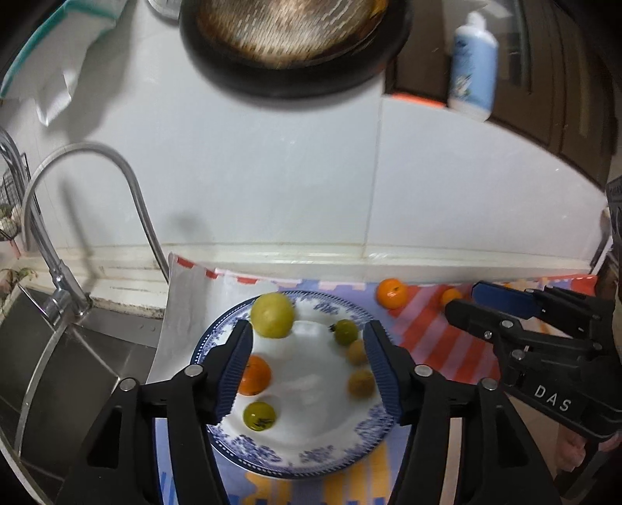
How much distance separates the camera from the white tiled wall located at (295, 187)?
26.1 centimeters.
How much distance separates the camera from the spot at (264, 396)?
20.6 centimeters.
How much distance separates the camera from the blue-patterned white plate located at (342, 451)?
15.6 centimeters.
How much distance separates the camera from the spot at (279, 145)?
23.0 centimeters.
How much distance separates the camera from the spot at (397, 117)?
20.4 centimeters.
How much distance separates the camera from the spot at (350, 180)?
25.4 centimeters.
